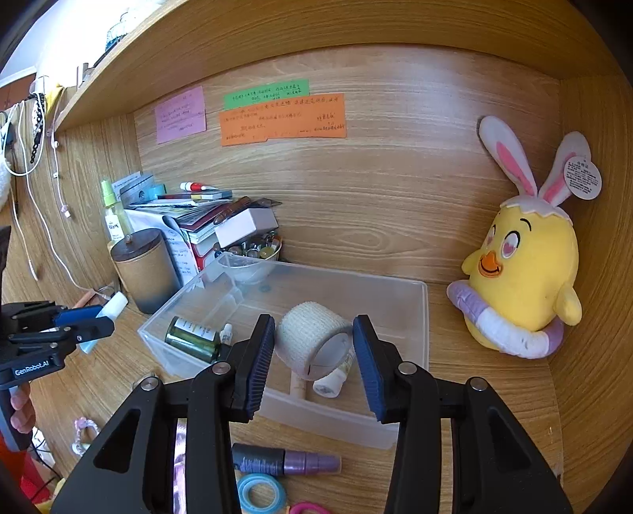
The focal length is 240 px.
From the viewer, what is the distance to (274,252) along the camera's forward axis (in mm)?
361

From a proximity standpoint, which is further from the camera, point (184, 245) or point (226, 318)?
point (184, 245)

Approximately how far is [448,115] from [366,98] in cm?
10.9

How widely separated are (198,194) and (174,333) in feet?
0.821

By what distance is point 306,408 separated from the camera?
14.2cm

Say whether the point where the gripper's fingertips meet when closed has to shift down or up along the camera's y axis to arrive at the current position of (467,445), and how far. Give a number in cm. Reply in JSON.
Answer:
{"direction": "down", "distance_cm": 1.7}

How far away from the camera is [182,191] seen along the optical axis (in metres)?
0.436

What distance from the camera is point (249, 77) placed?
11.18 inches

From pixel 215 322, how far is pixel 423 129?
373 mm

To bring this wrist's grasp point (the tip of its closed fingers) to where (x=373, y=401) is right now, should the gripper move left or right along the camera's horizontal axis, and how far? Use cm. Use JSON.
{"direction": "right", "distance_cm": 2.0}

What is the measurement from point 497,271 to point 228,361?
25.1 cm

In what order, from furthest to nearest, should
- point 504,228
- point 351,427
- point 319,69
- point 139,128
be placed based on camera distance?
point 139,128
point 319,69
point 504,228
point 351,427

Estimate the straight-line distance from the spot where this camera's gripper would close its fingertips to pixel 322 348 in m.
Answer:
0.015

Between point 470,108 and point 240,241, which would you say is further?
point 240,241

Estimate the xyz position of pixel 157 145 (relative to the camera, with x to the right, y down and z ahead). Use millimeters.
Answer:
(-329, -250, 401)

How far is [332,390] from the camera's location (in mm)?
199

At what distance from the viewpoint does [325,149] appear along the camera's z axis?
318mm

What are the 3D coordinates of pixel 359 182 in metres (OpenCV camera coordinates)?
(0.066, -0.113, 0.327)

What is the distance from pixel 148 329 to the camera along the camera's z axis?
202mm

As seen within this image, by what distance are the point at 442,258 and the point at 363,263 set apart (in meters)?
0.127

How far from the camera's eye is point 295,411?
15.5 centimetres

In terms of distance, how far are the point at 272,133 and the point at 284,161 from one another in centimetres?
4.8

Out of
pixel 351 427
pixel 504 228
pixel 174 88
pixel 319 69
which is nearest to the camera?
pixel 351 427

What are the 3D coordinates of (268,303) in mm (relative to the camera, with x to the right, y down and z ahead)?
(-62, 57, 339)

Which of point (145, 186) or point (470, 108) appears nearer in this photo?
point (470, 108)

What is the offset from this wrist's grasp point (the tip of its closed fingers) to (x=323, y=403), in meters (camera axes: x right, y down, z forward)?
(0.010, 0.099, 0.080)

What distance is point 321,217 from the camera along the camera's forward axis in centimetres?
37.3
